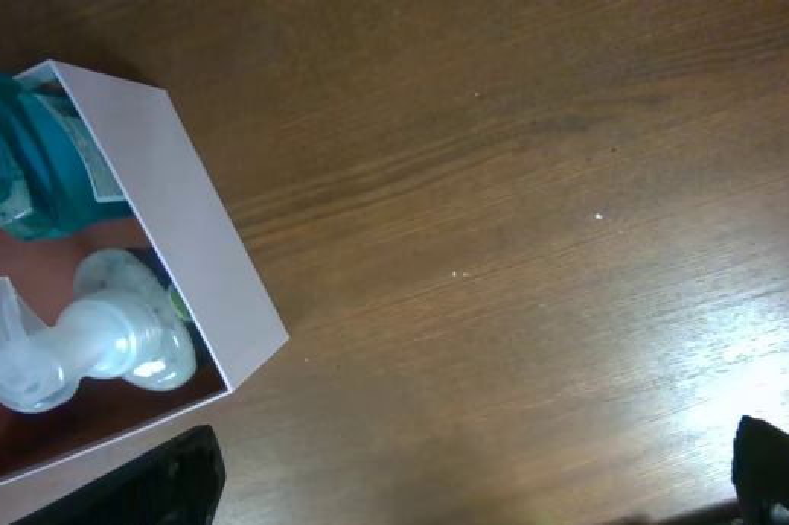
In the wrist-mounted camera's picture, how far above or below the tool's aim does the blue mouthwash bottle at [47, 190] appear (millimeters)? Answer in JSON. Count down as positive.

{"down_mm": -12}

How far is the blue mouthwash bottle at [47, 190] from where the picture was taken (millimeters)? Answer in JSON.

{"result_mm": 224}

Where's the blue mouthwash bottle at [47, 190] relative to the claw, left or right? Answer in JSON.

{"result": "left"}

